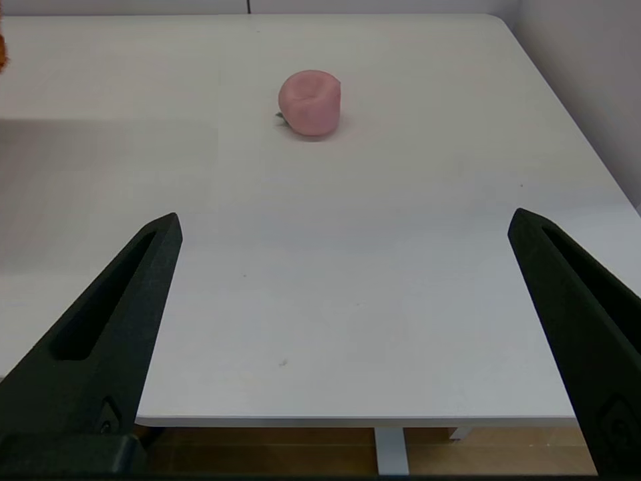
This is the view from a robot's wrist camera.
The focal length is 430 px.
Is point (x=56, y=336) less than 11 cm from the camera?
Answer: yep
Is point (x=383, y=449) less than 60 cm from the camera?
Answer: nope
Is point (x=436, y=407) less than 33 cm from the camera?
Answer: yep
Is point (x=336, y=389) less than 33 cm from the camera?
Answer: yep
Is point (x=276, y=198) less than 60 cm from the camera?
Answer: yep
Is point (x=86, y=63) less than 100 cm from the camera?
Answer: yep
